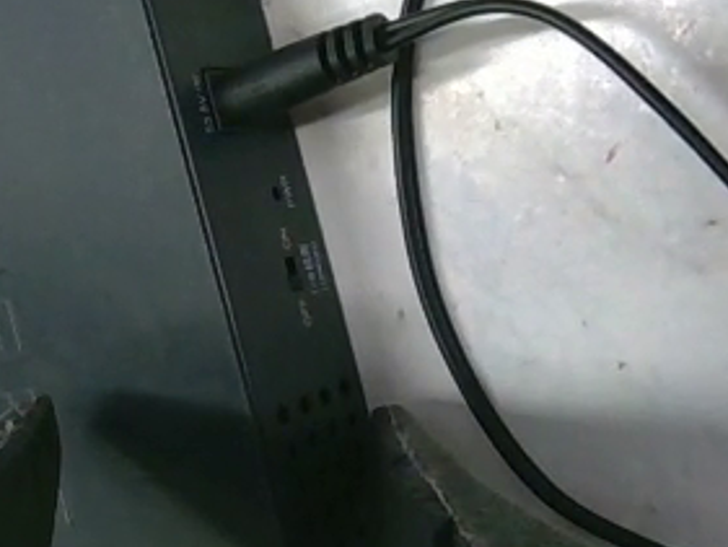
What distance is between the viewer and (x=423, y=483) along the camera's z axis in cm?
10.9

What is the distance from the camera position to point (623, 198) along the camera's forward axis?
130 millimetres

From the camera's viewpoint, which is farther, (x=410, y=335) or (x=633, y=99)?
(x=410, y=335)

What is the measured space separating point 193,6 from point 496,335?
0.062 metres

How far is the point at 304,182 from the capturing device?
0.494ft

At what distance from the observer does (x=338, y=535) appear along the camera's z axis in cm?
14.2

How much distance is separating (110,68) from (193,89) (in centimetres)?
1.2

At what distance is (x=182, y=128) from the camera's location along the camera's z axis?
133 millimetres

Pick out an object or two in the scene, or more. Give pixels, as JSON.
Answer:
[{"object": "power cord", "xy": [294, 73]}]

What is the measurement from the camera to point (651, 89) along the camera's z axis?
0.125m

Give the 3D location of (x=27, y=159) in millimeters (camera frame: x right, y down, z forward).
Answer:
(-51, -17, 150)

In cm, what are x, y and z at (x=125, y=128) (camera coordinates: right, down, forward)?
(-3.3, -2.0, 13.8)

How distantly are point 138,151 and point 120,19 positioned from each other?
18 millimetres

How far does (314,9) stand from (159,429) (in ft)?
0.212

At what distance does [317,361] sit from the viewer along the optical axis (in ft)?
0.477

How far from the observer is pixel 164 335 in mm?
140
